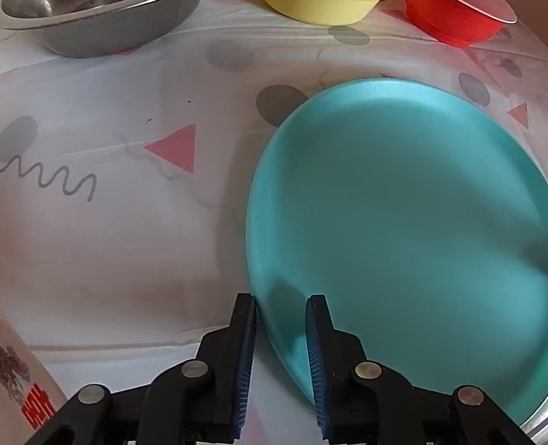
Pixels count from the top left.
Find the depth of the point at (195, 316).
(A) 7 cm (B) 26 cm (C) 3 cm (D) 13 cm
D
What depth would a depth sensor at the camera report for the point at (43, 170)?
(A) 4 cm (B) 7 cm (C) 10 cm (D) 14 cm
D
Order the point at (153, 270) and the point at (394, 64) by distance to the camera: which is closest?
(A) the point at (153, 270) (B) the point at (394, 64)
A
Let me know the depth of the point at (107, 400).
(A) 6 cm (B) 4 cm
A
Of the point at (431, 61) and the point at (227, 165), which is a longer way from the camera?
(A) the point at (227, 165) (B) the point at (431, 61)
B
